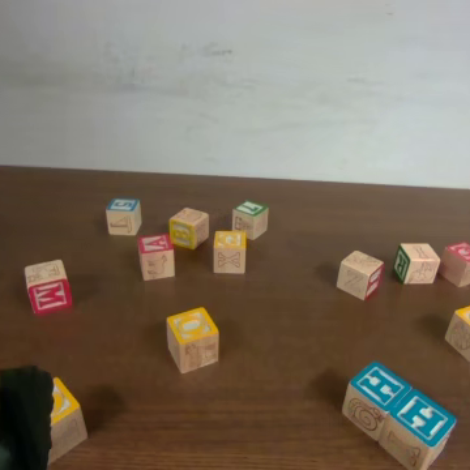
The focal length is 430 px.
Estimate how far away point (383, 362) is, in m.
0.333
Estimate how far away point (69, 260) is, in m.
0.425
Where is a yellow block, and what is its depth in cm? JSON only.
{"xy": [191, 324], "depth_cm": 31.1}
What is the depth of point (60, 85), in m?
0.562
